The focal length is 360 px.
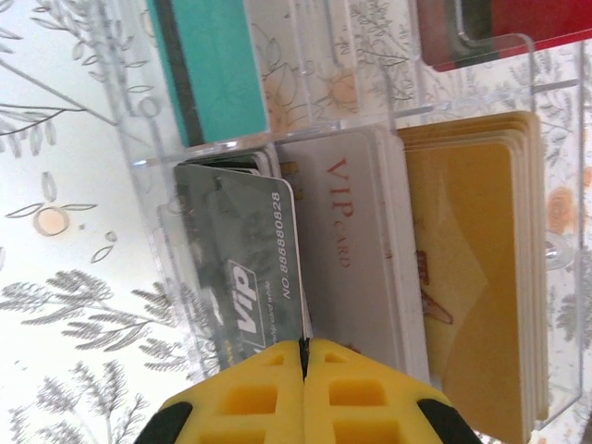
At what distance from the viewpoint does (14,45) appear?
0.109 metres

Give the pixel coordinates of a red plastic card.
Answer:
[499,28]

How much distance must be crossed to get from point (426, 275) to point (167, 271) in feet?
0.313

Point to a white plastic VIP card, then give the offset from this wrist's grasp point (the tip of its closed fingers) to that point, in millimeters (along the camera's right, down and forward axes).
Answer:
[347, 240], offset (12, -30, 4)

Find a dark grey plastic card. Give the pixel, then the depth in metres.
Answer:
(242, 268), 0.104 metres

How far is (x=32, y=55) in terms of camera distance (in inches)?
4.38

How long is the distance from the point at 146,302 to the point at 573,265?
0.360 meters

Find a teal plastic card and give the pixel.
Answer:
(217, 65)

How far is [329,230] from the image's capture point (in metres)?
0.101

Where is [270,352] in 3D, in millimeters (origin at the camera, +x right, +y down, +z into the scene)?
(-6, 30, 82)

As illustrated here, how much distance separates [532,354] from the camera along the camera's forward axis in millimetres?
92

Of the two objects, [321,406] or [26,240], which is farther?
[26,240]

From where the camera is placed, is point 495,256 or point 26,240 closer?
point 495,256

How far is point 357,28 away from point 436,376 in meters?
0.155

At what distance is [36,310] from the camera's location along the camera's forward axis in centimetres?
12.0

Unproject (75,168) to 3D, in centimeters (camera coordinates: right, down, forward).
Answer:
(-7.5, -1.8, 12.1)

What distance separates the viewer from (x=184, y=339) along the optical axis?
147 mm

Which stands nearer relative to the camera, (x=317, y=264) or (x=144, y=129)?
(x=317, y=264)

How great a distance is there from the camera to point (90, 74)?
0.393 feet

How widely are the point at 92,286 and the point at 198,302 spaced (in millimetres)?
39

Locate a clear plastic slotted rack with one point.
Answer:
(139, 157)

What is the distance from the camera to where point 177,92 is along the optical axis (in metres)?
0.134
